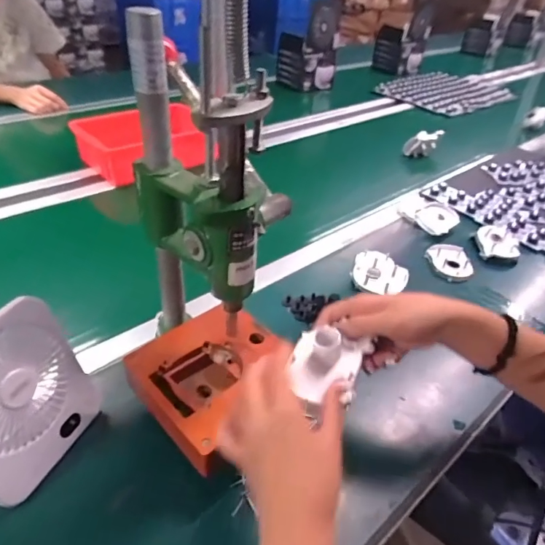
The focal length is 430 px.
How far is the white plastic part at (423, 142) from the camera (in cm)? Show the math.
Edge pixels: (405, 156), (442, 129)
Physical size ≈ 11.8 cm
Apparent size = sqrt((442 - 405)^2 + (156 - 129)^2) = 46 px
Distance = focal length * physical size / apparent size = 430 * 11.8 / 46 = 110.3 cm
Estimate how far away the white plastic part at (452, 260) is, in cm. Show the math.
Edge pixels: (429, 263), (471, 263)
Physical size ≈ 7.3 cm
Apparent size = 471 - 429 = 42 px
Distance = focal length * physical size / apparent size = 430 * 7.3 / 42 = 74.7 cm
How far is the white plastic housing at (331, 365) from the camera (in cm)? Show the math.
Edge pixels: (336, 328), (310, 404)
Physical size ≈ 7.6 cm
Apparent size = sqrt((336 - 310)^2 + (404 - 328)^2) = 80 px
Distance = focal length * physical size / apparent size = 430 * 7.6 / 80 = 40.9 cm
